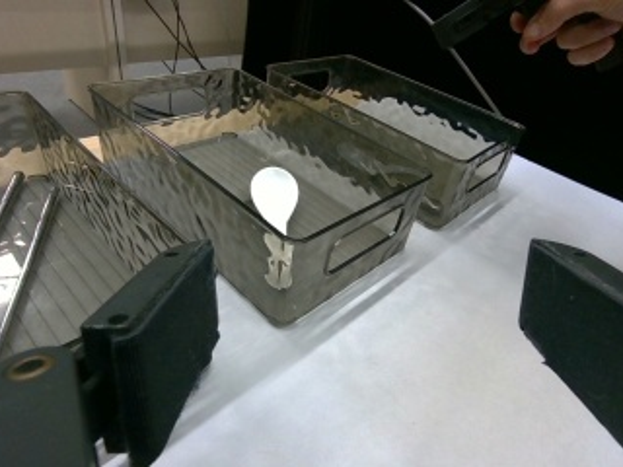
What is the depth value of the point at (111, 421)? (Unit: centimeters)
around 6.9 cm
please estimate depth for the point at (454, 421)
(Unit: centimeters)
around 24.3 cm
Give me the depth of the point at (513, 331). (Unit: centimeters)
around 30.7 cm
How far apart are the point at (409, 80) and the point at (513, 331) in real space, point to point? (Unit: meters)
around 0.346 m
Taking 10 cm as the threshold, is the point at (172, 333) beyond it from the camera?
no
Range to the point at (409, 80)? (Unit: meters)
around 0.525 m
